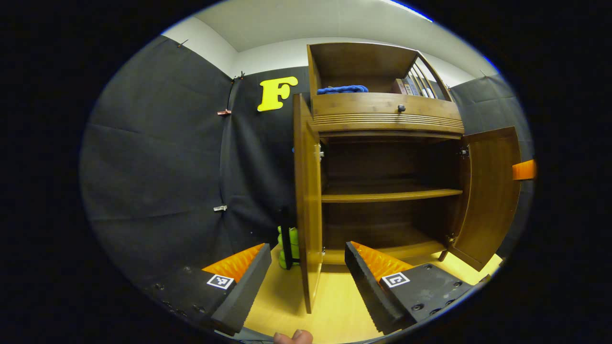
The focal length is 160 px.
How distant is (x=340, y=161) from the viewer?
2.640 feet

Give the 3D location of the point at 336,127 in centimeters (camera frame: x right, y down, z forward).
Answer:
(9.6, -16.1, 43.7)

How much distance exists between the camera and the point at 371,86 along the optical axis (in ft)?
2.47

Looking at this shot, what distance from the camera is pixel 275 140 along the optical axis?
94.1 centimetres

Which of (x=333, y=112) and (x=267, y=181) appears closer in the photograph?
(x=333, y=112)

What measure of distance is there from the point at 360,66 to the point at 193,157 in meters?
1.15

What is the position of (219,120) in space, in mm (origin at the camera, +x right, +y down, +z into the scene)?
(-593, -422, 882)

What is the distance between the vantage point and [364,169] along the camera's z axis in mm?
777

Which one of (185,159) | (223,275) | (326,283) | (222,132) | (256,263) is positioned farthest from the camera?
(222,132)

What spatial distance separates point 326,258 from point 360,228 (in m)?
0.35

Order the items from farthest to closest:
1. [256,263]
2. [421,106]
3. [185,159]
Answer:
[185,159], [421,106], [256,263]

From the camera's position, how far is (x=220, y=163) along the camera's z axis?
917 millimetres

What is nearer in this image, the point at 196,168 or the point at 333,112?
the point at 333,112

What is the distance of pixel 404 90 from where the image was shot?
556 millimetres

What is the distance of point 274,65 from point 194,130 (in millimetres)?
903

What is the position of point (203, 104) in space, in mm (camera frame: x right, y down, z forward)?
(-640, -498, 709)

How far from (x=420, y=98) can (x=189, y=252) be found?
4.405 feet

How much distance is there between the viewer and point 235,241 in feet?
3.12

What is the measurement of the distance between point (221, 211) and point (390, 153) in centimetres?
112.1

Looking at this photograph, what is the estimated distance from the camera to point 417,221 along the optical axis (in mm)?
696

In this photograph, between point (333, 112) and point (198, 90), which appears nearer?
point (333, 112)

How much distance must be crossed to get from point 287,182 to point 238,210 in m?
0.42

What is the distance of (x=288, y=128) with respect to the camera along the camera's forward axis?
928mm
